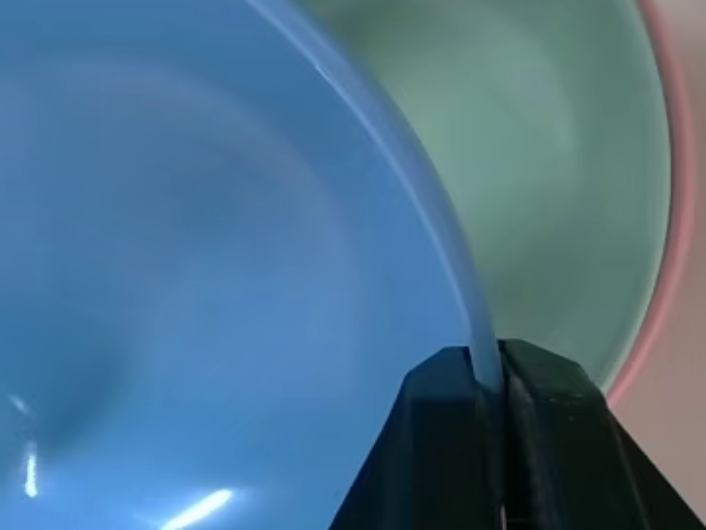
Has the point at column 245, row 370 got more than 20 cm of space between it and the camera?
nope

Camera-to-point at column 597, row 202 range?
approx. 18.1 cm

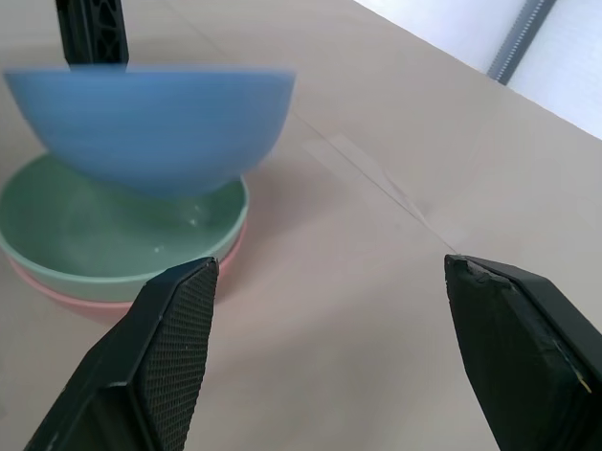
Has the point at column 548, row 124 got more than 86 cm of space between it and the camera?
nope

Camera-to-point at column 533, row 323 range?
approx. 6.6 cm

